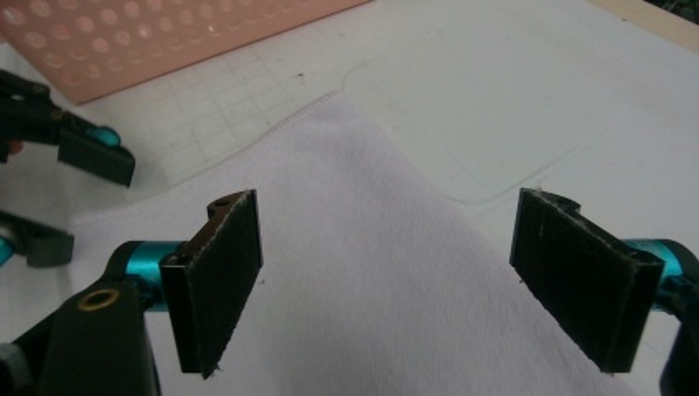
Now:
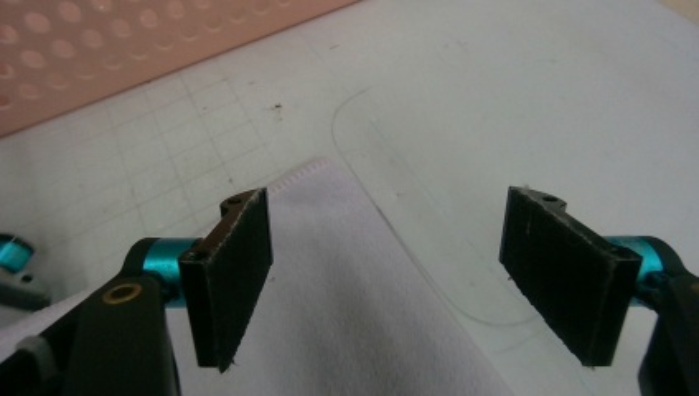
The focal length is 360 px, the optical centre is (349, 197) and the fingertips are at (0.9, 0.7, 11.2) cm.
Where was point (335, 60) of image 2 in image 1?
[343, 43]
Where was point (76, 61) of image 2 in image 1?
[130, 49]
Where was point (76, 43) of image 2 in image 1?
[132, 34]
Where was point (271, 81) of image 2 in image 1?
[294, 59]
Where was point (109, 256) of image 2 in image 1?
[178, 173]
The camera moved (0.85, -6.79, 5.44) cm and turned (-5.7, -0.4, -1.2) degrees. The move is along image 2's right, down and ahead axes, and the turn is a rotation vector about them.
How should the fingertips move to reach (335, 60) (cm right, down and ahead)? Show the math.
Same point in image 1: (343, 43)
Lens distortion: small
With the camera's turn undone = (343, 43) rotated by (5.7, 0.4, 1.2) degrees = (349, -1)
Disparity in y = -1 - 60 = -61 px
Pixels from centre = -1 - 197 = -198 px
Depth = (focal length · move down - pixels from centre · move ahead) / disparity = (360 · (-6.79) - (-198) · 5.44) / (-61) = (-2444.4 - (-1077.12)) / (-61) = -1367.28 / (-61) = 22.4 cm
Right of the camera = (x - centre x) · depth / focal length = (335 - 349) · 22.4 / 360 = -0.9 cm
Down from the camera = (y - centre y) · depth / focal length = (60 - 197) · 22.4 / 360 = -8.5 cm
Offset = (right, down, depth) - fingertips = (-0.9, -8.5, 22.4) - (0.9, 0.7, 11.2) = (-1.8, -9.2, 11.2) cm
Would closing now pinch that exact spot? no
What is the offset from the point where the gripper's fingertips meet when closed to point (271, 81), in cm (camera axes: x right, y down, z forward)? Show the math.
Same point in image 1: (294, 59)
Lens distortion: small
With the camera's turn undone = (294, 59) rotated by (5.7, 0.4, 1.2) degrees = (298, 15)
Disparity in y = 15 - 81 = -66 px
Pixels from centre = 15 - 197 = -182 px
Depth = (focal length · move down - pixels from centre · move ahead) / disparity = (360 · (-6.79) - (-182) · 5.44) / (-66) = (-2444.4 - (-990.08)) / (-66) = -1454.32 / (-66) = 22.0 cm
Right of the camera = (x - centre x) · depth / focal length = (271 - 349) · 22.0 / 360 = -4.8 cm
Down from the camera = (y - centre y) · depth / focal length = (81 - 197) · 22.0 / 360 = -7.1 cm
Offset = (right, down, depth) - fingertips = (-4.8, -7.1, 22.0) - (0.9, 0.7, 11.2) = (-5.7, -7.8, 10.8) cm
Would closing now pinch that exact spot? no
